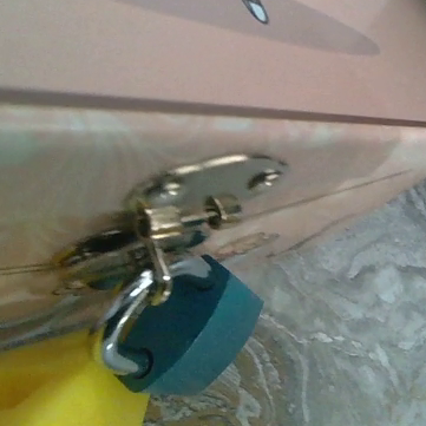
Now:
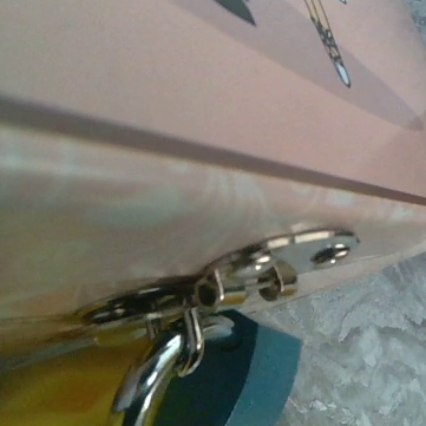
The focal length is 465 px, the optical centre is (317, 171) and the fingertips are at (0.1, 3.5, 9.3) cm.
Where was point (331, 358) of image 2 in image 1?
[338, 293]
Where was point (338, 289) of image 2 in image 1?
[347, 229]
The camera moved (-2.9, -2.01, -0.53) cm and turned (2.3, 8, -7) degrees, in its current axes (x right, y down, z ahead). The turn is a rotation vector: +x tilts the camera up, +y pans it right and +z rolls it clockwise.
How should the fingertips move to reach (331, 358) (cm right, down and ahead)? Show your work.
In image 1: (338, 293)
Lens distortion: small
With the camera's turn undone = (338, 293) rotated by (-2.3, -8, 7) degrees = (256, 312)
Shift in x = 256 - 331 = -75 px
Pixels from centre = 256 - 317 = -61 px
Depth = (focal length * move right - pixels from centre * move ahead) / shift = (465 * (-2.9) - (-61) * (-0.53)) / (-75) = (-1348.5 - 32.33) / (-75) = -1380.83 / (-75) = 18.4 cm
Right of the camera = (x - centre x) * depth / focal length = (331 - 317) * 18.4 / 465 = 0.6 cm
Down from the camera = (y - centre y) * depth / focal length = (358 - 171) * 18.4 / 465 = 7.4 cm
Offset = (right, down, depth) - fingertips = (0.6, 7.4, 18.4) - (0.1, 3.5, 9.3) = (0.5, 3.9, 9.1) cm
Between the fingers? no
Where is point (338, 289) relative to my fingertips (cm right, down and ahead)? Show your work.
In image 1: (347, 229)
Lens distortion: small
With the camera's turn undone = (347, 229) rotated by (-2.3, -8, 7) degrees = (274, 247)
Shift in x = 274 - 338 = -64 px
Pixels from centre = 274 - 317 = -43 px
Depth = (focal length * move right - pixels from centre * move ahead) / shift = (465 * (-2.9) - (-43) * (-0.53)) / (-64) = (-1348.5 - 22.79) / (-64) = -1371.29 / (-64) = 21.4 cm
Right of the camera = (x - centre x) * depth / focal length = (338 - 317) * 21.4 / 465 = 1.0 cm
Down from the camera = (y - centre y) * depth / focal length = (289 - 171) * 21.4 / 465 = 5.4 cm
Offset = (right, down, depth) - fingertips = (1.0, 5.4, 21.4) - (0.1, 3.5, 9.3) = (0.9, 1.9, 12.1) cm
Between the fingers? no
